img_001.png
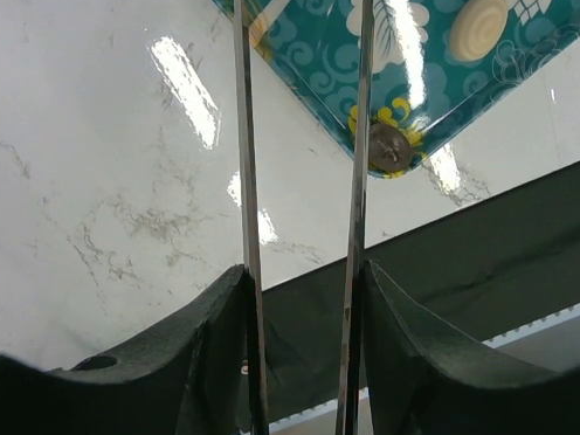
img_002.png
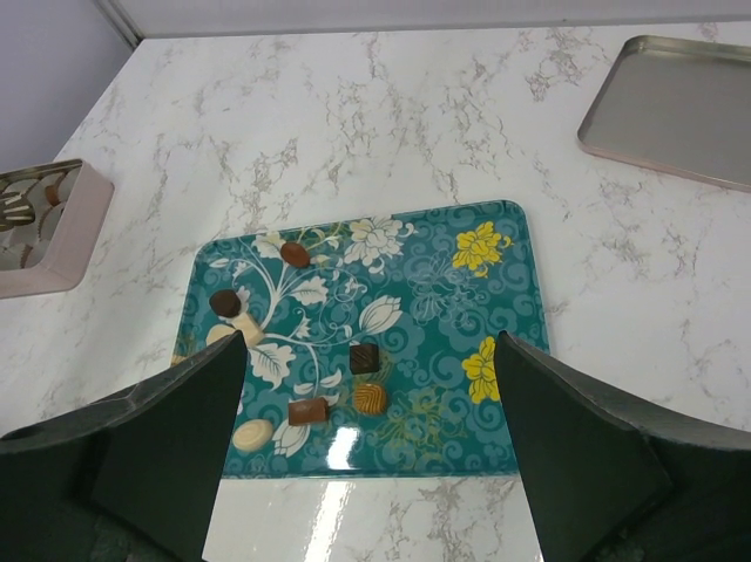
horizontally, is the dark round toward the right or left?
left
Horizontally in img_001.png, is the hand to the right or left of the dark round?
left
